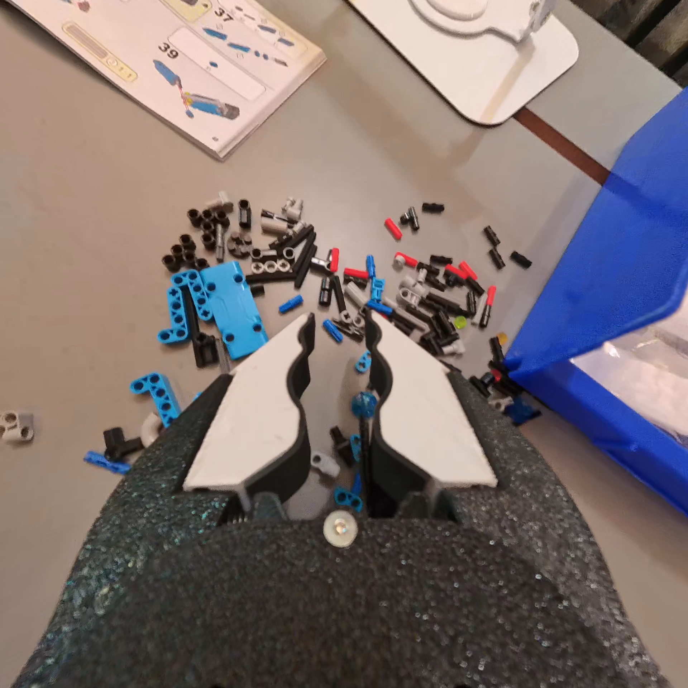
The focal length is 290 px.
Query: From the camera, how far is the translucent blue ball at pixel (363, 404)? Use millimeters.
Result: Around 172 mm.
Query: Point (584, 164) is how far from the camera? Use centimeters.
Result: Around 24.9 cm.
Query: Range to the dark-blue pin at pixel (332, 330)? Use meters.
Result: Around 0.177 m.
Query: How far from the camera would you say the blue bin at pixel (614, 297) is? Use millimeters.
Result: Around 129 mm.
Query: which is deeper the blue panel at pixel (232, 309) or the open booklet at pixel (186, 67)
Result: The open booklet.
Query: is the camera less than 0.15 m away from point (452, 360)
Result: No.
